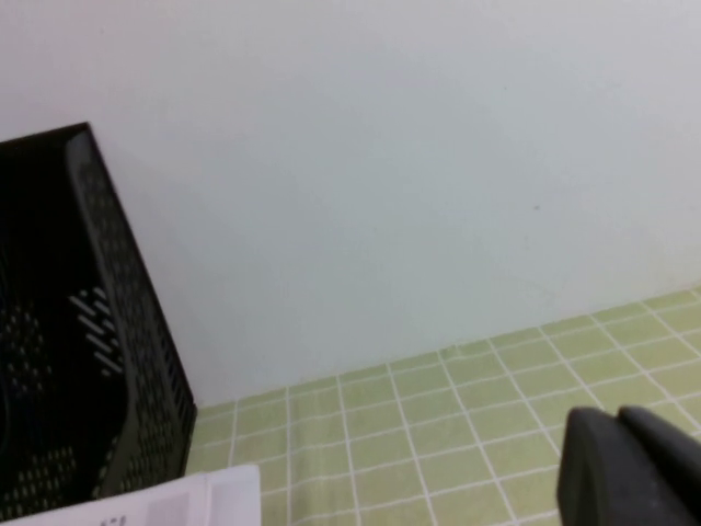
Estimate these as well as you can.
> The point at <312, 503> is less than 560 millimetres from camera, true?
yes
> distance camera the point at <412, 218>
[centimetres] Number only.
53.4
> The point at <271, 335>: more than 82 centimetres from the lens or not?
no
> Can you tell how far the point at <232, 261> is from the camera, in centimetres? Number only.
53.3
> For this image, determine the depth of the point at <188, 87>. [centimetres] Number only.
47.2
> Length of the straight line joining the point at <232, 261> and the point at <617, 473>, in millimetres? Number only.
462
